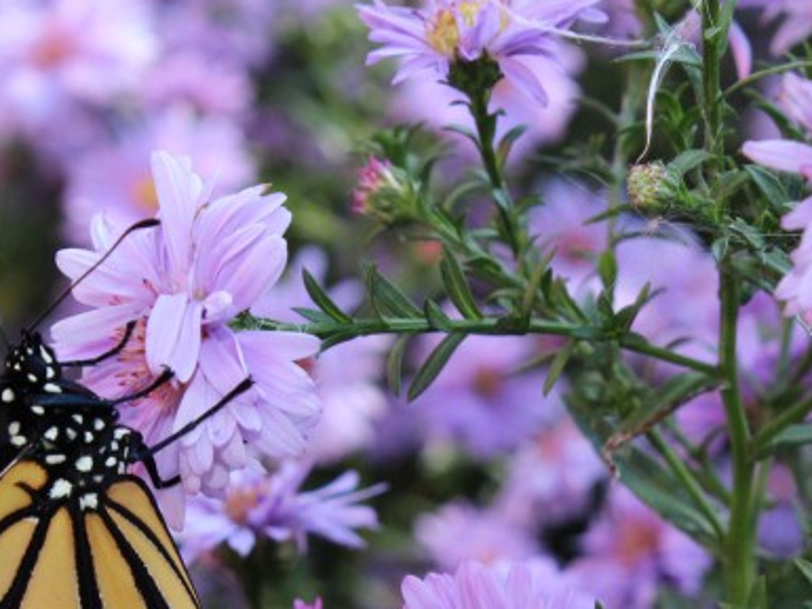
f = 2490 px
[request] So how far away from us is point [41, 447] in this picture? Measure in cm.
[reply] 24.1
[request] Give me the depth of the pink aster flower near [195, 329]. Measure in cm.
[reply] 20.8
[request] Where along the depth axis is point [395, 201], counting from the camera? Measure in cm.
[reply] 22.9
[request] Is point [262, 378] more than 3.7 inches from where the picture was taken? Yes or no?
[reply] yes
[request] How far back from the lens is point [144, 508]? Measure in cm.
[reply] 23.3
